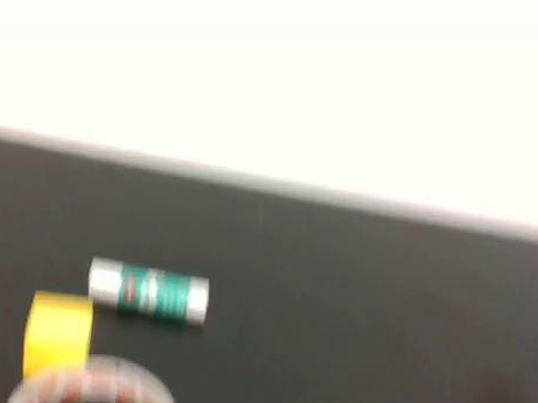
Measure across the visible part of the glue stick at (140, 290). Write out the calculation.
Real size ≈ 8.5 cm
Opposite edges: (88, 280), (207, 303)
Size in the image = √((207 − 88)² + (303 − 280)²) = 121 px
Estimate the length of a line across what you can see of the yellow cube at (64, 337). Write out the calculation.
Real size ≈ 3.7 cm
Opposite edges: (25, 333), (90, 340)
Size in the image = √((90 − 25)² + (340 − 333)²) = 65 px
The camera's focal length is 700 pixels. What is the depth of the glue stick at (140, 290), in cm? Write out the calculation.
Depth = focal length × real size / size in the image = 700 × 8.5 / 121 = 49.2 cm
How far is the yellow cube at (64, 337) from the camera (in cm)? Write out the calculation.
Depth = focal length × real size / size in the image = 700 × 3.7 / 65 = 39.8 cm
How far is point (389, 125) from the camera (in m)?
0.66
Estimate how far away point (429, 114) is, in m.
0.65
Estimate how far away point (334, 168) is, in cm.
68.8
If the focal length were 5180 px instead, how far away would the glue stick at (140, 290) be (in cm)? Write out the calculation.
Depth = focal length × real size / size in the image = 5180 × 8.5 / 121 = 363.9 cm
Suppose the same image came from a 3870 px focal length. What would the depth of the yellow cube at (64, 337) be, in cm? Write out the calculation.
Depth = focal length × real size / size in the image = 3870 × 3.7 / 65 = 220.3 cm
